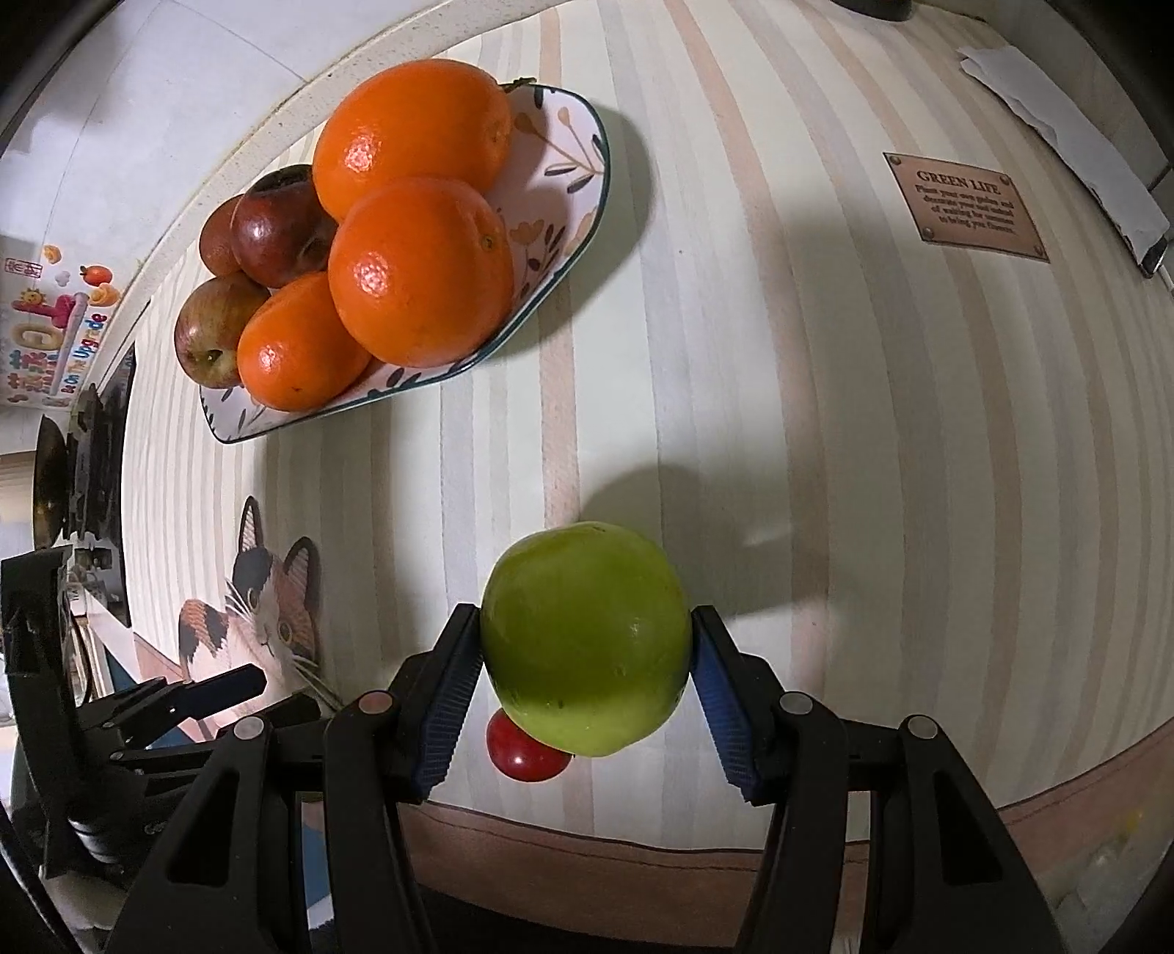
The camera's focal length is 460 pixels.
Seen from the camera, does the floral plate located at (548, 194) have to move closer or farther to get over to the green apple?
Answer: closer
As seen in the frame, should the floral plate located at (548, 194) be carried up or down to reach the green apple?
Answer: down
Is the green apple thinner than 2 centimeters across?
Answer: No.
In camera terms, the target is the small red tomato located at (519, 756): what left/right, up/down and forward/back move should the green apple located at (585, 614) make to get there? I need it in cm.
Answer: 2.1 left, 6.1 down, 4.0 forward
